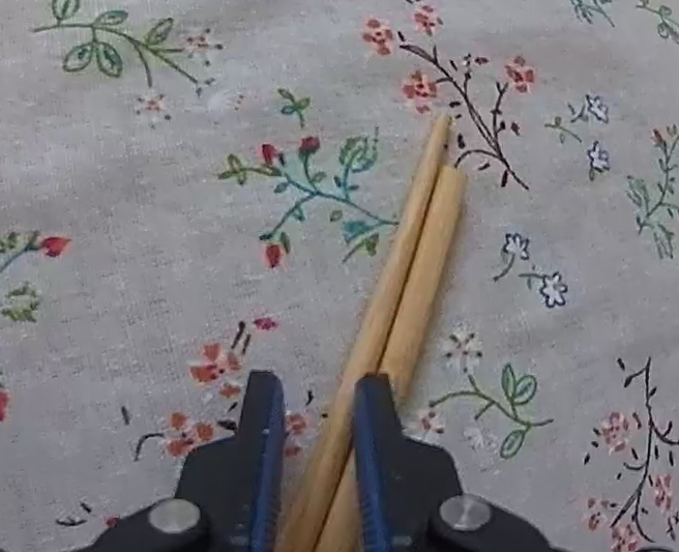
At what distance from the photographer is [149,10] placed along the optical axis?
139 mm

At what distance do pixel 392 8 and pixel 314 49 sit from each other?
0.029 m

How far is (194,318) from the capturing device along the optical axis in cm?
12.8

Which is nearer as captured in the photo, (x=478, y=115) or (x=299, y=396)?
(x=299, y=396)

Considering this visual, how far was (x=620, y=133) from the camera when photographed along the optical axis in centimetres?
18.2

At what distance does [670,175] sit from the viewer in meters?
0.186

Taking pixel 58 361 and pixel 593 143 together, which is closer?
pixel 58 361

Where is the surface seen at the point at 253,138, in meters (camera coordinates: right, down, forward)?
(-0.019, -0.031, 0.141)

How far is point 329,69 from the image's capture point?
0.499 feet

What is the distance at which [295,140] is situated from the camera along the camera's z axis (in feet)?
0.474

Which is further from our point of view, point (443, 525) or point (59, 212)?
point (59, 212)

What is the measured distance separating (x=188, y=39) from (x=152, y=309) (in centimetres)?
6.5

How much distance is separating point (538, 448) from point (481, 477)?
1.8cm

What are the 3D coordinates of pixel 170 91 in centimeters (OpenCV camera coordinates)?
(-3.8, -4.1, 13.7)

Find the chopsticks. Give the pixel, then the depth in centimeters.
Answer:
(407, 264), 14.5 centimeters

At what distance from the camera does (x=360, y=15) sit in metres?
0.159

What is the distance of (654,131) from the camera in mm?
188
